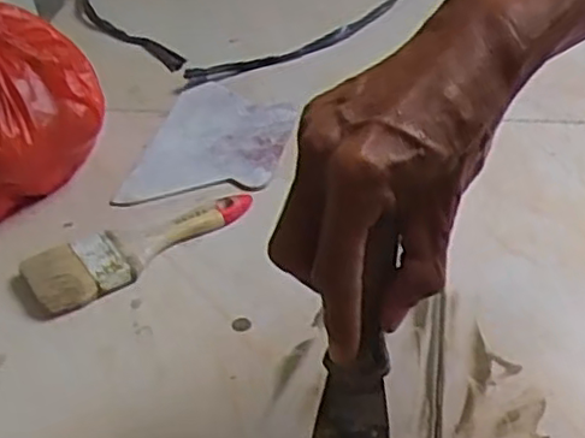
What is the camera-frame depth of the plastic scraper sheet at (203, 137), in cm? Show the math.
Edge pixels: (112, 203), (295, 110)
Actual size parallel to the image plane ≈ 19.5 cm
Size in pixels = sqrt((295 - 112)^2 + (203 - 110)^2) = 205 px
Focal length ≈ 770 px
Depth = focal length * actual size / size in pixels = 770 * 19.5 / 205 = 73.2 cm
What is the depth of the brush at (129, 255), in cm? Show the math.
Edge pixels: (26, 293), (253, 196)
Actual size parallel to the image plane ≈ 19.5 cm
Size in pixels = sqrt((253 - 26)^2 + (293 - 196)^2) = 247 px
Depth = focal length * actual size / size in pixels = 770 * 19.5 / 247 = 60.8 cm
